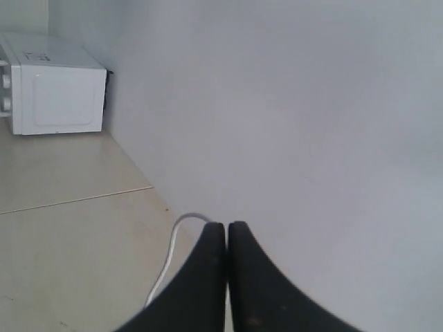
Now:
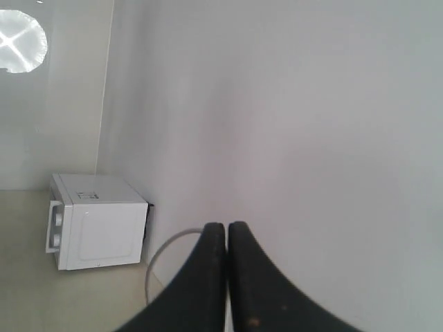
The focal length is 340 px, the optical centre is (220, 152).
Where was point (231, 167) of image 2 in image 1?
[198, 30]
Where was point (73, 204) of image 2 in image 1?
[20, 64]
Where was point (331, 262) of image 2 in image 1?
[293, 130]
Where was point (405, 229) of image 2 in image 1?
[373, 97]
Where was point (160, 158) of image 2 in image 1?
[119, 19]
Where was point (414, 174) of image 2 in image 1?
[395, 37]
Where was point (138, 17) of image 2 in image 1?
out of view
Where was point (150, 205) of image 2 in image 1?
[109, 72]
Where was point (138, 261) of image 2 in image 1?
[99, 129]
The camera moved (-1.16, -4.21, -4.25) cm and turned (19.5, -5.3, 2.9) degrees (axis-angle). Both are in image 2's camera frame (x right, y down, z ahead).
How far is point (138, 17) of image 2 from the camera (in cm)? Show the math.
Match in image 1: out of view, so can't triangulate
Depth by eye ≈ 168.2 cm
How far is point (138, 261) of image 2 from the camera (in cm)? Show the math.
Match in image 1: (99, 129)
Lens distortion: small
Corrected for the turn = (99, 129) rotated by (-19.5, 5.3, -2.9) degrees = (132, 252)
Disparity in y = 252 - 261 = -9 px, too small to triangulate
Depth by eye ≈ 136.9 cm
